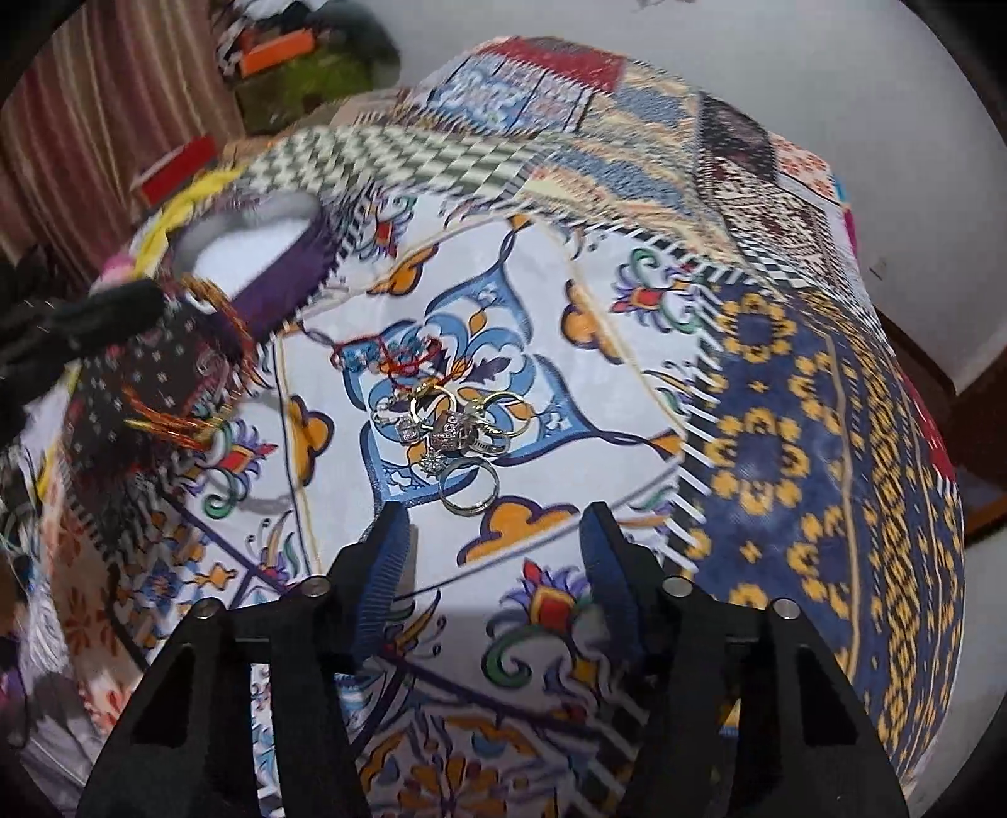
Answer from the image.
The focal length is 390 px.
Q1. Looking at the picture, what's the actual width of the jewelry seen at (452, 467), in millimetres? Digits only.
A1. 23

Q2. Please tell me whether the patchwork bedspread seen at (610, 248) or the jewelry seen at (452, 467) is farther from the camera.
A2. patchwork bedspread

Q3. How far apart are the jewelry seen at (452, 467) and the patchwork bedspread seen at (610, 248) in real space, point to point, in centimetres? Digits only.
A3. 12.4

